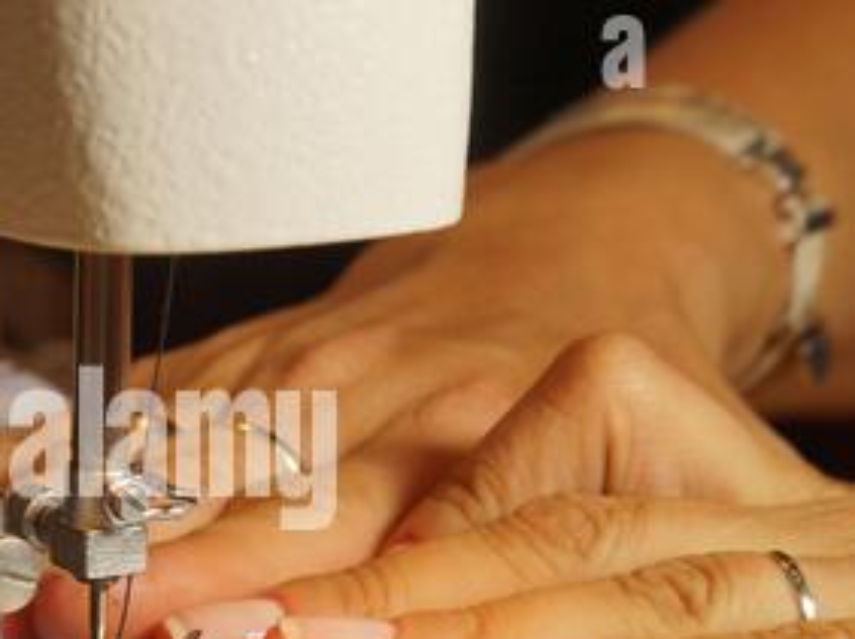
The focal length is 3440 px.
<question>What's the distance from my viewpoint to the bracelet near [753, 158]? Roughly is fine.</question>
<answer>0.56m</answer>
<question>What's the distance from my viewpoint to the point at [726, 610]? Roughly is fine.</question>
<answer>0.38m</answer>
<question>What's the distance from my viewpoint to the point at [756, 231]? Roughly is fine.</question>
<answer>0.55m</answer>
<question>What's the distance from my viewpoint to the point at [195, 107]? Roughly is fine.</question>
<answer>0.31m</answer>
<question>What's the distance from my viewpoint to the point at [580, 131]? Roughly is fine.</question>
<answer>0.56m</answer>
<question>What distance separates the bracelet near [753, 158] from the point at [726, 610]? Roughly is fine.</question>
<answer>0.19m</answer>
